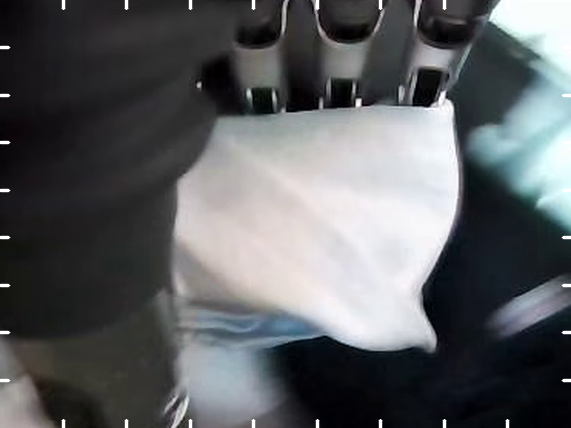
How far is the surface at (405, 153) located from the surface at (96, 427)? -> 100 mm.
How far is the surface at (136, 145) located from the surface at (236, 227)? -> 61 mm.
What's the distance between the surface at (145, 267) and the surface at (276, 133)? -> 56 mm.
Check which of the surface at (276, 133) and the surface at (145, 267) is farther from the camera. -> The surface at (276, 133).
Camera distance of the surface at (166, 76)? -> 65 mm.
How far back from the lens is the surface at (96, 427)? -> 105 mm.
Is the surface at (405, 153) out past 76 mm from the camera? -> Yep.
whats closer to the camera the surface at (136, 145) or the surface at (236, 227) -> The surface at (136, 145).
